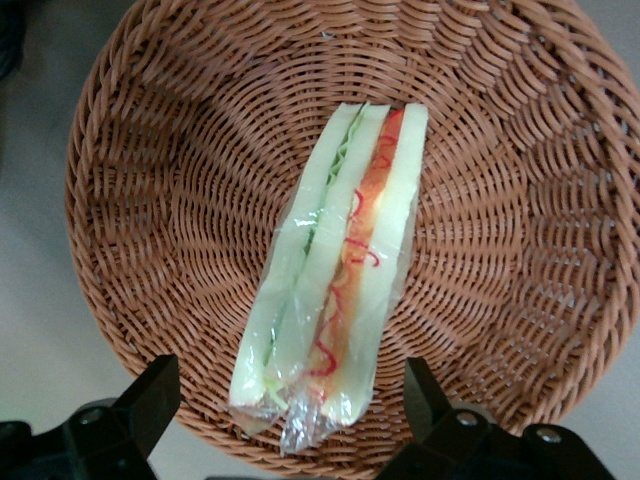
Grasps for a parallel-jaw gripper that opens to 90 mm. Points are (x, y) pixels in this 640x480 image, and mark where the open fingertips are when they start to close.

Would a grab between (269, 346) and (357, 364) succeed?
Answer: No

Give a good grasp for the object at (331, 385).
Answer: [[231, 317], [413, 324]]

